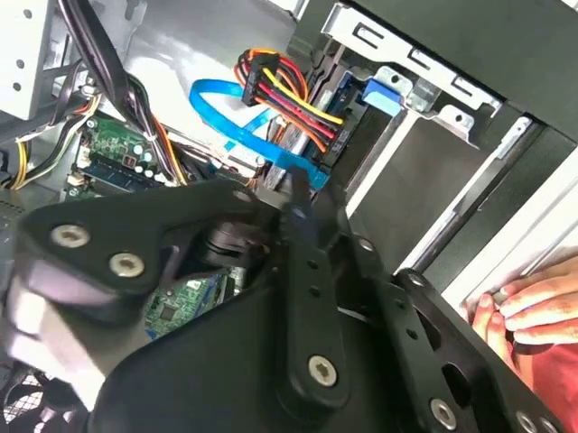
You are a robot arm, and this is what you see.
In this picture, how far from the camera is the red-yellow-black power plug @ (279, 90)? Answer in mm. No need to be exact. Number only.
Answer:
164
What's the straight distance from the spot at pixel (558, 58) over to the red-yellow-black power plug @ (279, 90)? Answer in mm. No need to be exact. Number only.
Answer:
113
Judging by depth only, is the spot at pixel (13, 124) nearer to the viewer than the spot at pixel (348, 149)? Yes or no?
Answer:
no
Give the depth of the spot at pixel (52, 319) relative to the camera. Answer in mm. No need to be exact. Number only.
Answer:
66
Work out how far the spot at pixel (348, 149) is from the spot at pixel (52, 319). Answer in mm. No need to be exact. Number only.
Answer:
142
